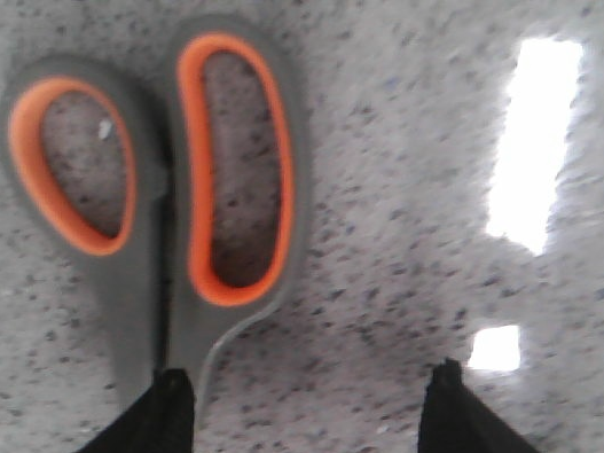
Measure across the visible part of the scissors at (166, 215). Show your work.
Actual size: about 6.8 cm
Edge pixels: (73, 261), (308, 146)
Size in pixels = sqrt((308 - 73)^2 + (261 - 146)^2) = 262 px
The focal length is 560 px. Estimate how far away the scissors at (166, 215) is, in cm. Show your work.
Depth = focal length * actual size / size in pixels = 560 * 6.8 / 262 = 14.5 cm
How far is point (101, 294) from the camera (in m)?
0.15
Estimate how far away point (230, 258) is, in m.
0.15
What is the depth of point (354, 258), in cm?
14.4
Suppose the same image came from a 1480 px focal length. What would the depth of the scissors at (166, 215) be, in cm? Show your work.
Depth = focal length * actual size / size in pixels = 1480 * 6.8 / 262 = 38.4 cm
